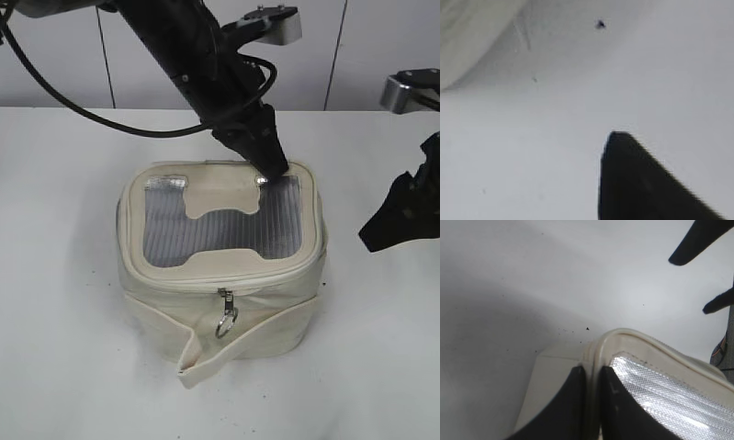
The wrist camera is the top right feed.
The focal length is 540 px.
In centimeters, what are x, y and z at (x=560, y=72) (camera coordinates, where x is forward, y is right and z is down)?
(24.4, -1.2, -1.7)

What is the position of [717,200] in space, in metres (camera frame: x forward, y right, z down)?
(0.239, 0.053, 0.037)

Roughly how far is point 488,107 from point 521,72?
23 millimetres

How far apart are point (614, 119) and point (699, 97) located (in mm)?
37

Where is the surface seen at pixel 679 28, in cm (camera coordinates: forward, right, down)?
(23.3, 3.8, -3.4)

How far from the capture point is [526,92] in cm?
24.7

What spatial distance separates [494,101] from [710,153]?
0.096 m

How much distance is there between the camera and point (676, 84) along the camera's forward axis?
0.236m

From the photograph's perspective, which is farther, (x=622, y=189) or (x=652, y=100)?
(x=652, y=100)

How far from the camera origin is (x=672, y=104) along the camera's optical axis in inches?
9.34

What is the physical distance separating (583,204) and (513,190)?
33 mm

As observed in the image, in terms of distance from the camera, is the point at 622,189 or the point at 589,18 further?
the point at 589,18

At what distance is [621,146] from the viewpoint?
11.4 centimetres

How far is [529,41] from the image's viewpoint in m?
0.244

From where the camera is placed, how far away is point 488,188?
0.839 feet

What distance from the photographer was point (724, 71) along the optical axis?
23.2cm

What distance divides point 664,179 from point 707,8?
0.145m

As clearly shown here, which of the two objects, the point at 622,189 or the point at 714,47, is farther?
the point at 714,47

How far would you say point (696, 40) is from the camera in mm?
232

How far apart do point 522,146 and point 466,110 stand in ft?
0.105

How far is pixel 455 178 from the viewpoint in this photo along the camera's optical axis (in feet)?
0.848
